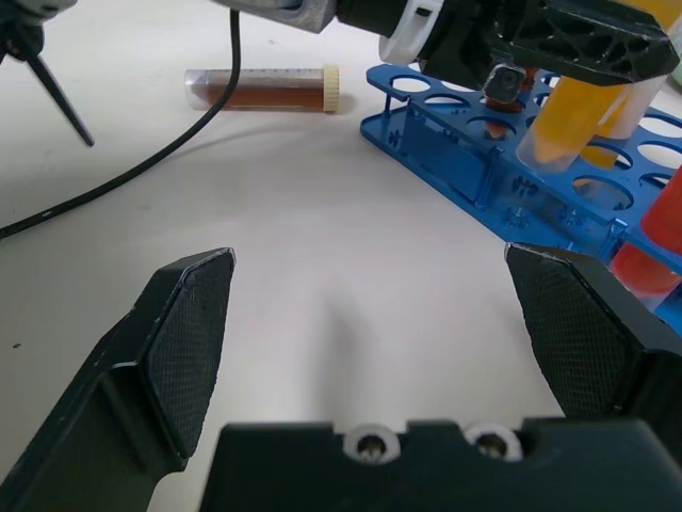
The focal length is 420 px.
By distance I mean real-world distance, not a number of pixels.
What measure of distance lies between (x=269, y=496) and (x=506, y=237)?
21.5 cm

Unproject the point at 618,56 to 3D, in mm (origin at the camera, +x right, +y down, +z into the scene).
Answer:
(101, -71, 149)

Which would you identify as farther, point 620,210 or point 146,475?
point 620,210

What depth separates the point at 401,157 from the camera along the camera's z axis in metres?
0.278

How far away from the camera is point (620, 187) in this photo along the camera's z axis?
200 millimetres

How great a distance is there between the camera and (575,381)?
74 mm

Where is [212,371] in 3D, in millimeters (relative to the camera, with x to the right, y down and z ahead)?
(-25, 24, 86)

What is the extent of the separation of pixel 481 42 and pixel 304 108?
0.589 ft

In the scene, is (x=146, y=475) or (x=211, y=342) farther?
(x=211, y=342)

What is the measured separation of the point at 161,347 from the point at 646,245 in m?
0.189

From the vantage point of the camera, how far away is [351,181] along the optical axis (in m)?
0.264

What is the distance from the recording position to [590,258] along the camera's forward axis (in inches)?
3.11

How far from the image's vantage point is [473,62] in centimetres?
17.5

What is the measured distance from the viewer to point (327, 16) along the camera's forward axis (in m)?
0.170

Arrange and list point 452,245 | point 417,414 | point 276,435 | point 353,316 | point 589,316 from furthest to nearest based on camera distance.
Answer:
point 452,245
point 353,316
point 417,414
point 589,316
point 276,435

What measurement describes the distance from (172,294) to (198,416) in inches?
0.94

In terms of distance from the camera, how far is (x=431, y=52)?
0.176 metres
